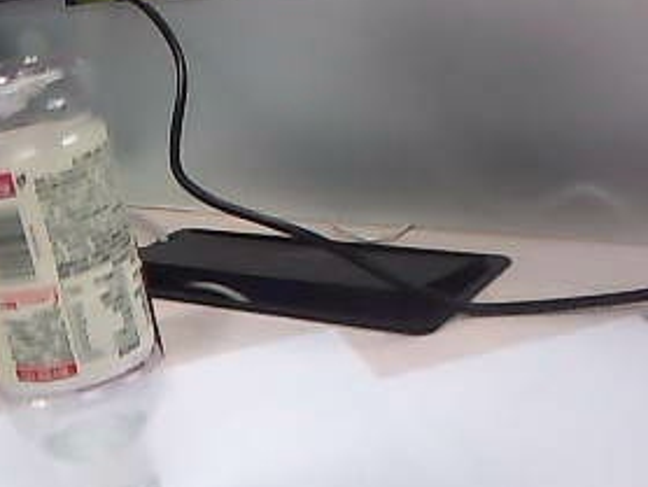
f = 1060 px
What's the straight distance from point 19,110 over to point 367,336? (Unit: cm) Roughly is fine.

around 30 centimeters

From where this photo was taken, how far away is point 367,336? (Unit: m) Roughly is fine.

around 0.59 meters

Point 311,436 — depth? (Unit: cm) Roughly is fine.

around 50 centimeters

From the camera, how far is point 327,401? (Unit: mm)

around 530 millimeters

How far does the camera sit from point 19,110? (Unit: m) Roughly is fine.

around 0.34 meters

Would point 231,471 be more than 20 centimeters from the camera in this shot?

yes

